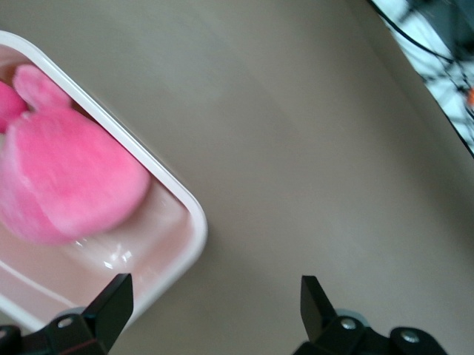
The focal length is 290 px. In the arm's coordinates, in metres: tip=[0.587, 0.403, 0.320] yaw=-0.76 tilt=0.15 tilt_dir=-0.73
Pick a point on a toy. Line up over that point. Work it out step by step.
Toy: at (67, 186)
Going straight down, the gripper lands at: (201, 193)
Offset right in the picture ≈ -0.154 m
Offset up in the picture ≈ 0.036 m
Picture right, in the arm's axes = (cos(yaw), sin(yaw)) = (cos(-0.76), sin(-0.76)) = (0.725, -0.689)
Picture up, in the arm's axes = (-sin(yaw), cos(yaw)) = (0.689, 0.725)
Move = offset right × picture right + offset up × picture up = -0.154 × (0.725, -0.689) + 0.036 × (0.689, 0.725) = (-0.087, 0.132) m
Goal = tip + move = (0.587, 0.403) + (-0.087, 0.132) = (0.500, 0.535) m
Distance to move = √((-0.087)² + 0.132²) = 0.158 m
Lined up already (within 0.02 m)? 0.158 ≥ 0.02, so no
